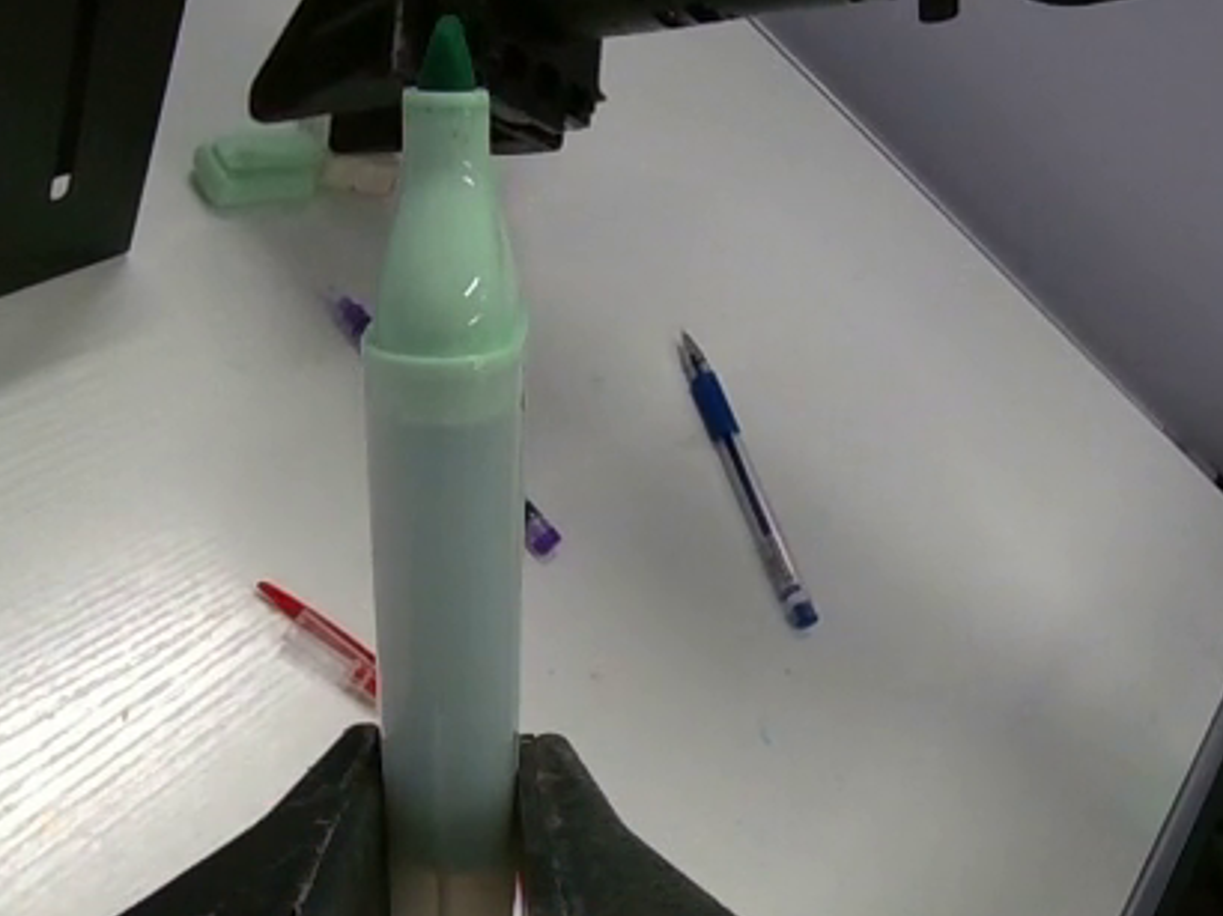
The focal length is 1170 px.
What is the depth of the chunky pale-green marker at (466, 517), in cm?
10.8
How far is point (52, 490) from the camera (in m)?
0.33
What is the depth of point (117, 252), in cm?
38.2
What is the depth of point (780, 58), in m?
0.65
